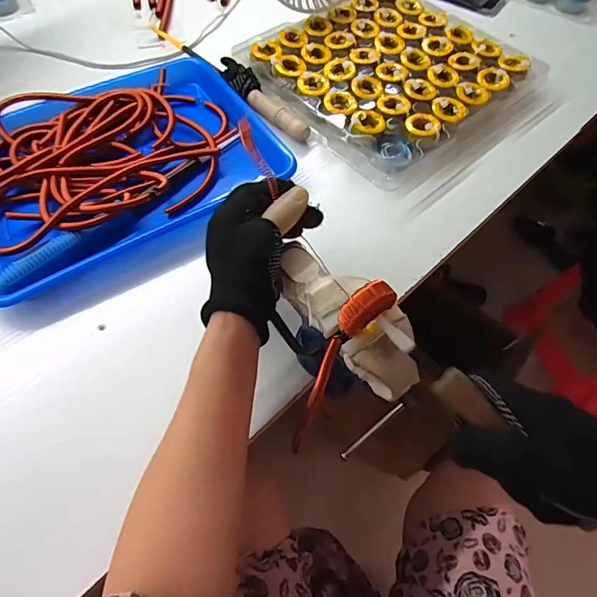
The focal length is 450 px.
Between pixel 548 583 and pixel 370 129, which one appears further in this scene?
pixel 548 583

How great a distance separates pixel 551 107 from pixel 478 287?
76.5 cm

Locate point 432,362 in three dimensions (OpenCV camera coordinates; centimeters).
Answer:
(27.6, 13.1, 91.6)

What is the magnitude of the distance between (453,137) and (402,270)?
17.2 centimetres

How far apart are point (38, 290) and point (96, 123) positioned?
0.218 m

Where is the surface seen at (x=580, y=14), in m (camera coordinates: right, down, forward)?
(0.444, -0.446, 0.701)

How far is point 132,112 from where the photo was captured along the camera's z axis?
52.9 centimetres

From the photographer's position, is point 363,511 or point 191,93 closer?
point 191,93

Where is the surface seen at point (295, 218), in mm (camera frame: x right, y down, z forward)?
(-2, -65, 361)

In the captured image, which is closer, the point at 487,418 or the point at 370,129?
the point at 487,418

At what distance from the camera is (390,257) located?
0.467m

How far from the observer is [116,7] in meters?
0.676

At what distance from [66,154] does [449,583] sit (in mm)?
630

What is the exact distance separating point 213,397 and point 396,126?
0.378 m

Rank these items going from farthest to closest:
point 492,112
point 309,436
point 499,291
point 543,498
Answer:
point 499,291, point 309,436, point 492,112, point 543,498

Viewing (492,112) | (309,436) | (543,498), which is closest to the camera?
(543,498)

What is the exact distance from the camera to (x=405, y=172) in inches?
19.44

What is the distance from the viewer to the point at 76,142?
503mm

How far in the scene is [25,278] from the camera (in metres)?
0.405

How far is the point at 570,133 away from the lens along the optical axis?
0.551m

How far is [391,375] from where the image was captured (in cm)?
30.8

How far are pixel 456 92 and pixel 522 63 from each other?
10.7cm

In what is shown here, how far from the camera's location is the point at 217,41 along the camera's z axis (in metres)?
0.633
